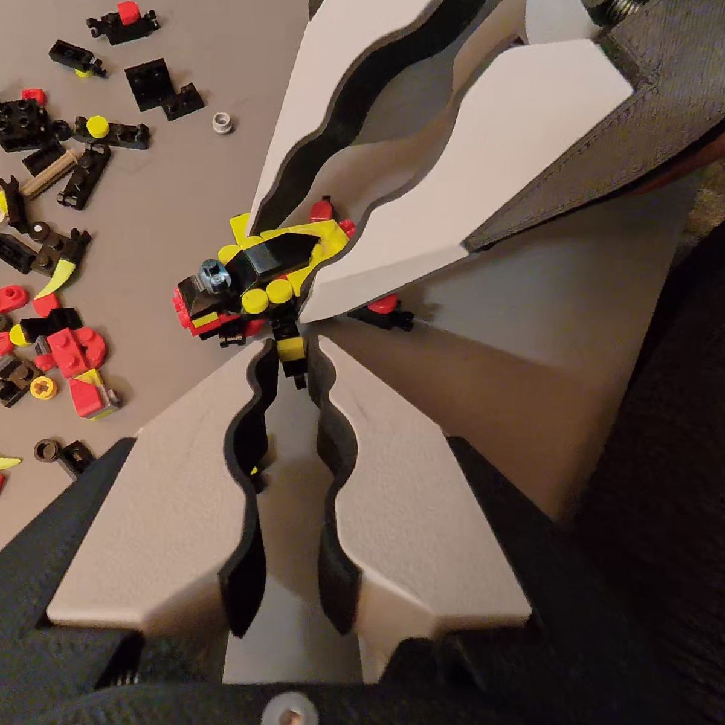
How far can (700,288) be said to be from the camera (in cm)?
19.4

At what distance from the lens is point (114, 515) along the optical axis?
7.2cm

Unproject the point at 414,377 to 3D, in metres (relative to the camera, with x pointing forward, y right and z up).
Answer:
(0.176, 0.016, -0.006)

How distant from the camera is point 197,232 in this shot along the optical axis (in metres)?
0.180

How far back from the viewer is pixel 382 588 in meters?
0.067

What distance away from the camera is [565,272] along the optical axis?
197 mm

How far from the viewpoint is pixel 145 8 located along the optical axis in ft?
0.679

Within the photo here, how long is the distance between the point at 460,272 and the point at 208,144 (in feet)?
0.363

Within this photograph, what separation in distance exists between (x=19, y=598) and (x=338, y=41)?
13.7 centimetres

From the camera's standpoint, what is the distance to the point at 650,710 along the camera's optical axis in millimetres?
58

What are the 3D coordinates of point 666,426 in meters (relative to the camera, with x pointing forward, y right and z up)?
(0.165, 0.093, -0.021)

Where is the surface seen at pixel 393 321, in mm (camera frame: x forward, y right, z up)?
(174, 9, 13)

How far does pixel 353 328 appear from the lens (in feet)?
0.583

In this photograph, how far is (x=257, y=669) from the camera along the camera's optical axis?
140 mm
